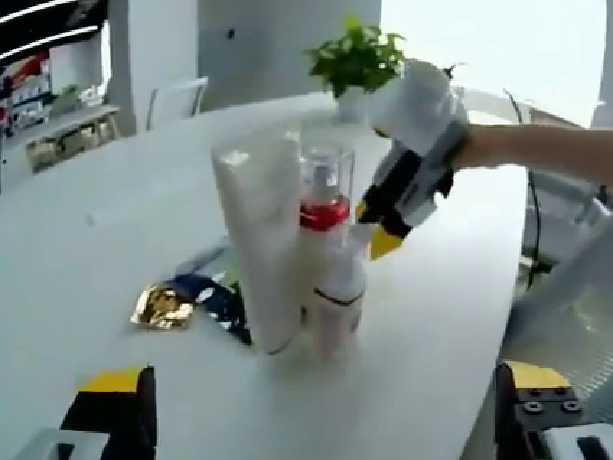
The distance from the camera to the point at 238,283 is thirteen inches.
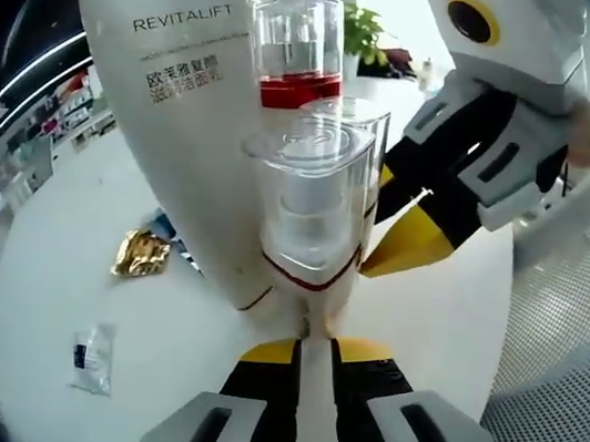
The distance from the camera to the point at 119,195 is eleven inches.
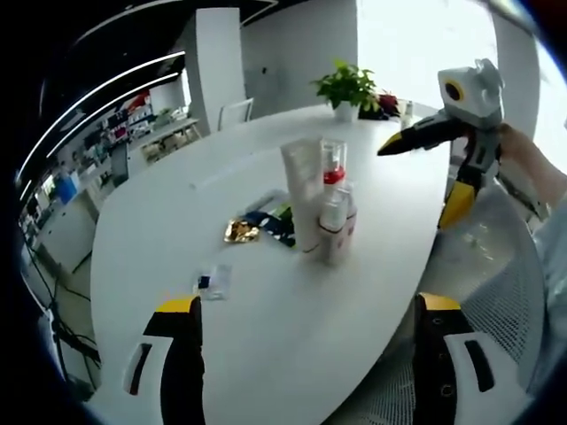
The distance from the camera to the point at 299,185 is seven inches.
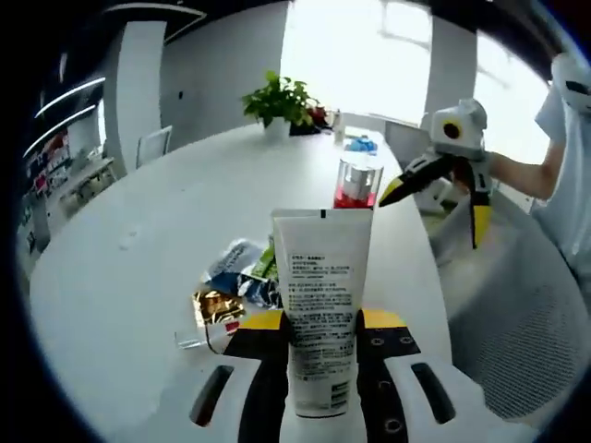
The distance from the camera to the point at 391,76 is sixty-three inches.
